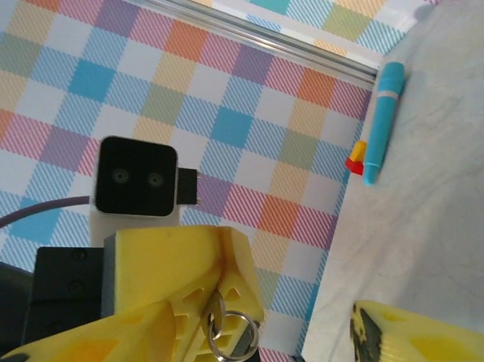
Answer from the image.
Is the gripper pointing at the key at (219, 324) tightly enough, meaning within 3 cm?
yes
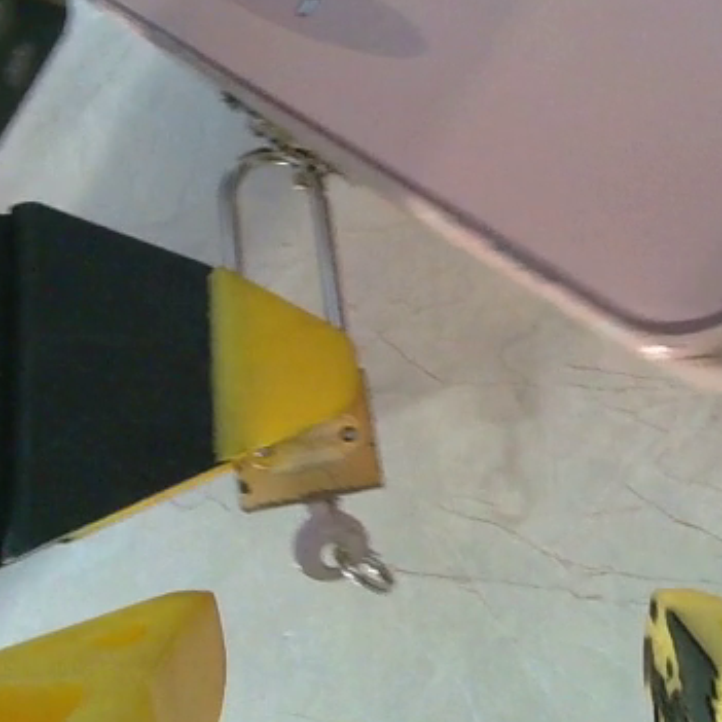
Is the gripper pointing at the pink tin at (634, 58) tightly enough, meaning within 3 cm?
no
